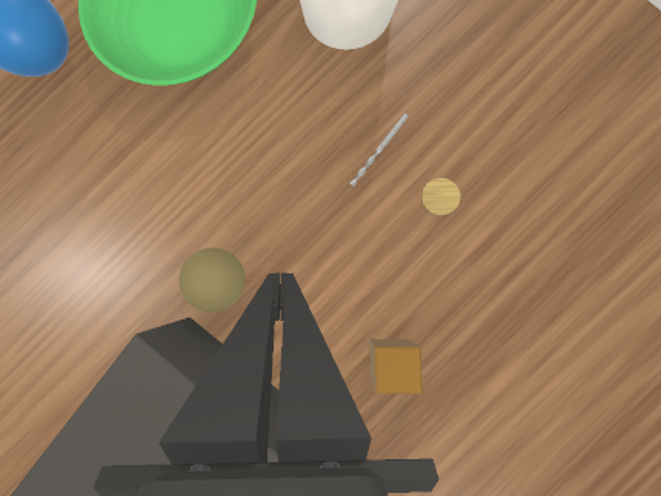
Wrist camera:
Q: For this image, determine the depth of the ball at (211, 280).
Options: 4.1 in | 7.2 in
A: 7.2 in
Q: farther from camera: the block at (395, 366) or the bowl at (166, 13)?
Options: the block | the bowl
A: the bowl
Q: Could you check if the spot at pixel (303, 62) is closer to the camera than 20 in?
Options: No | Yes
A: Yes
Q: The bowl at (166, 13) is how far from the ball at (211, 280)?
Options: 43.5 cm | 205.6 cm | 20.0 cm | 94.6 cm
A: 20.0 cm
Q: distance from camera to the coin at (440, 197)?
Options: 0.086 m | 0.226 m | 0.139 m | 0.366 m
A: 0.226 m
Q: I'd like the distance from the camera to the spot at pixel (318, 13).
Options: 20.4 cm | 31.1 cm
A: 20.4 cm
